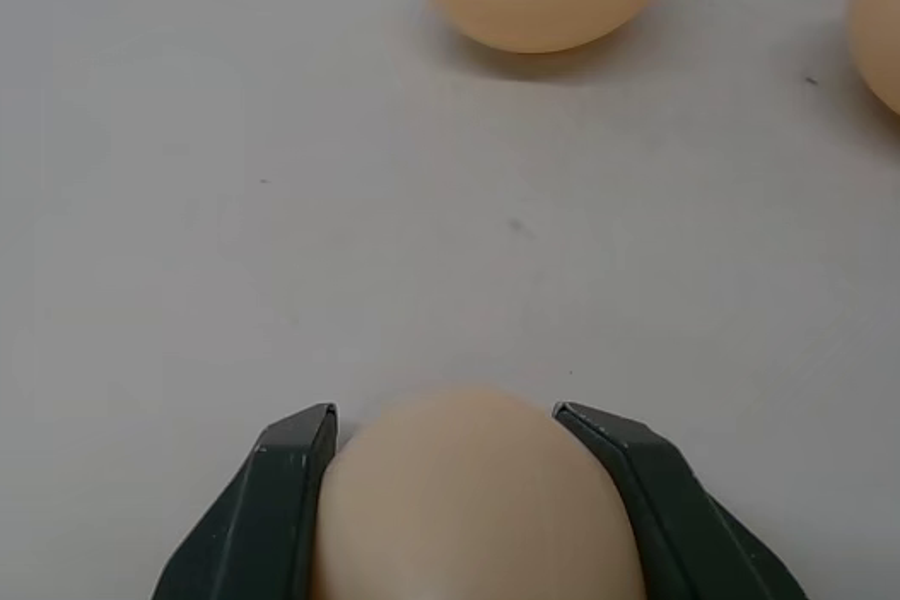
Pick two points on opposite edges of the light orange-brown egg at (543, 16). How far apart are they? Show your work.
Real size ≈ 3.5 cm
Endpoints: (446, 16), (634, 16)
Size in the image = 634 - 446 = 188 px
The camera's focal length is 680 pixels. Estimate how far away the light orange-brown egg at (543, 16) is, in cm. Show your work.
Distance from the camera = focal length * real size / size in the image = 680 * 3.5 / 188 = 12.7 cm
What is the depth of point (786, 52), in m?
0.13
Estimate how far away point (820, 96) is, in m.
0.12
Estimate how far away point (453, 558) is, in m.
0.07
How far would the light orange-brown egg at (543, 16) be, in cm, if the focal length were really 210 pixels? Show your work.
Distance from the camera = focal length * real size / size in the image = 210 * 3.5 / 188 = 3.9 cm
